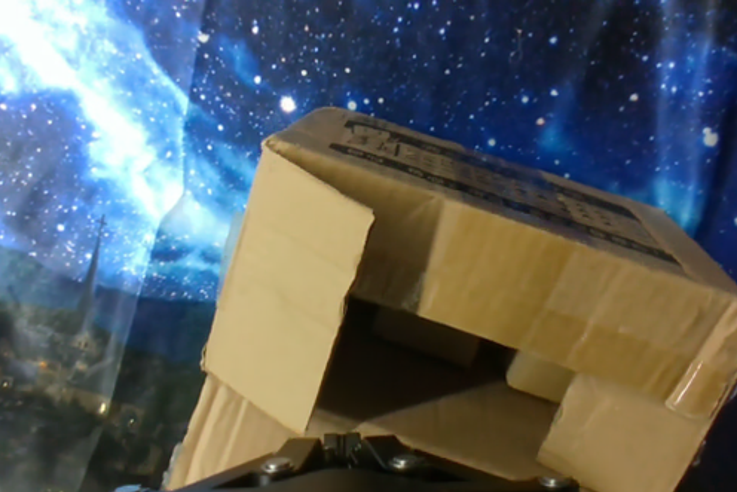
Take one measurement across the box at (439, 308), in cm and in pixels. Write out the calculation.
Actual span ≈ 20.5 cm
Endpoints: (235, 245), (725, 396)
Span in the image = √((725 - 235)² + (396 - 245)²) = 513 px
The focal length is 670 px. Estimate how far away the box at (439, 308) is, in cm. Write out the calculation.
Depth = focal length × actual span / span in the image = 670 × 20.5 / 513 = 26.8 cm
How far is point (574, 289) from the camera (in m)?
0.264
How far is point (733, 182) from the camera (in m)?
0.379
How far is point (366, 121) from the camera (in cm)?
36.2
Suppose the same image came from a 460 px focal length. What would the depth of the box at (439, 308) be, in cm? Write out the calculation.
Depth = focal length × actual span / span in the image = 460 × 20.5 / 513 = 18.4 cm
